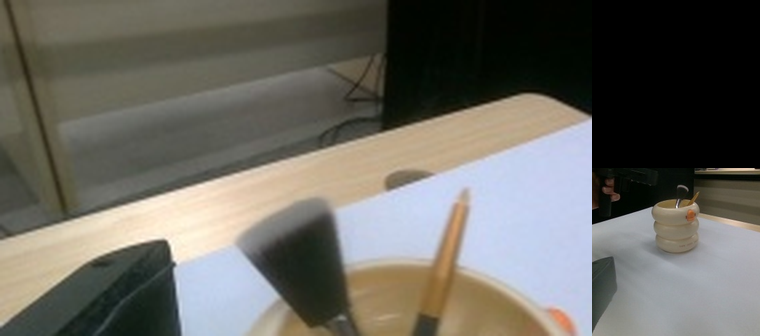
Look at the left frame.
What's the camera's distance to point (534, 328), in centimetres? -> 15.4 centimetres
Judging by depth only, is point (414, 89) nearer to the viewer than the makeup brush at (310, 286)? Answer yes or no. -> No
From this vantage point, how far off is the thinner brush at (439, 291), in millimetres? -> 165 millimetres
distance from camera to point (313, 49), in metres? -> 1.781 metres
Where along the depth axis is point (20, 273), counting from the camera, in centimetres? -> 35.1 centimetres
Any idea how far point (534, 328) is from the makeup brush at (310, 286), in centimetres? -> 6.6 centimetres
